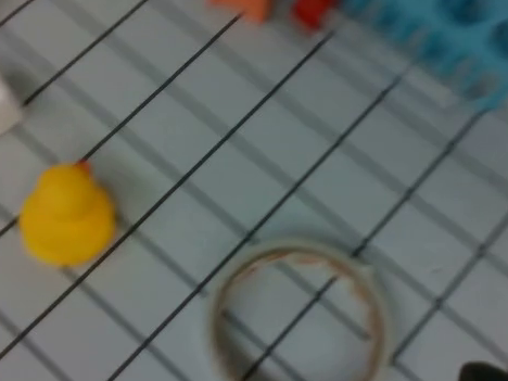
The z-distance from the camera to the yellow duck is 0.336 m.
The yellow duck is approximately 0.051 m in width.
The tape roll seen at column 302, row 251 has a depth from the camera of 0.365 m.
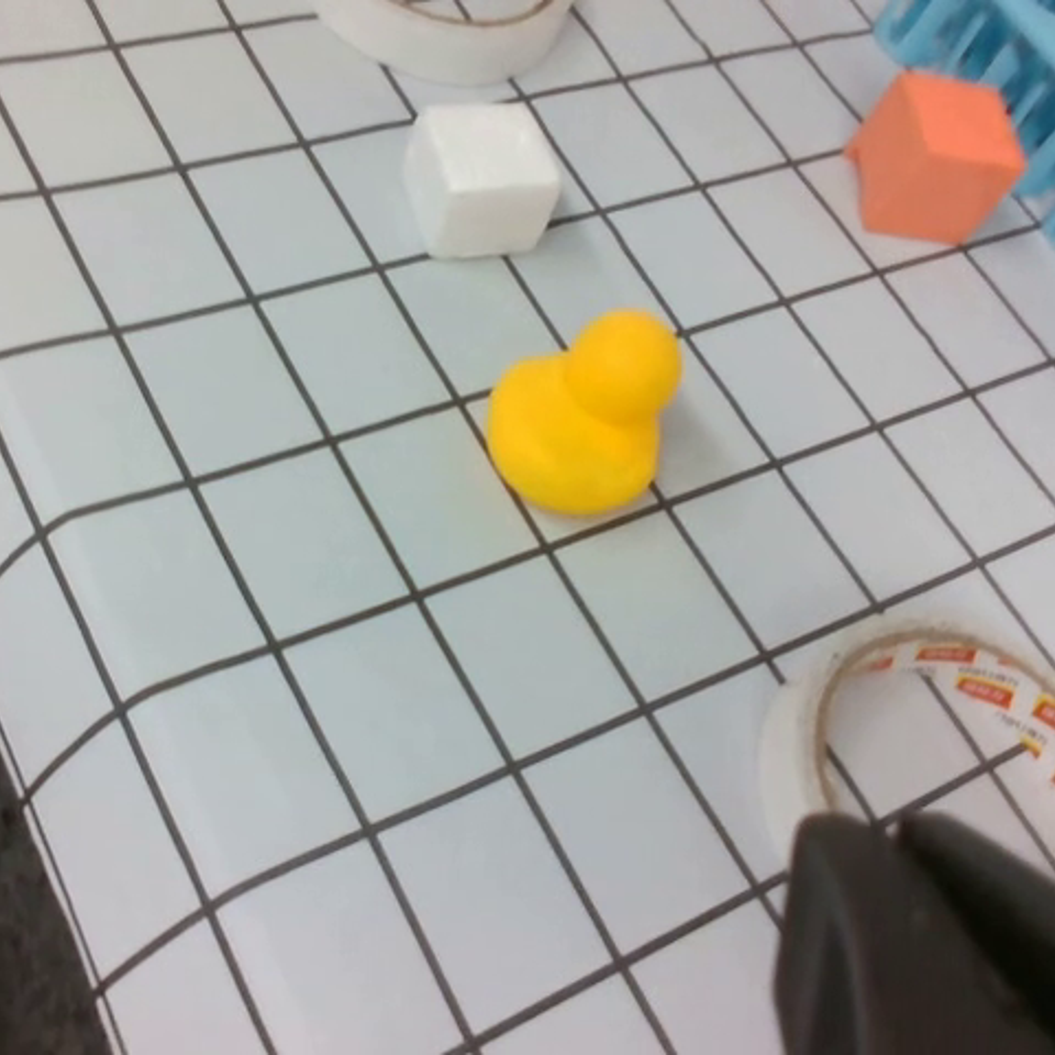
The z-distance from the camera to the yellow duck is 0.352 m.
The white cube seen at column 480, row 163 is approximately 0.046 m in width.
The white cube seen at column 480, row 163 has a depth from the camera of 0.391 m.
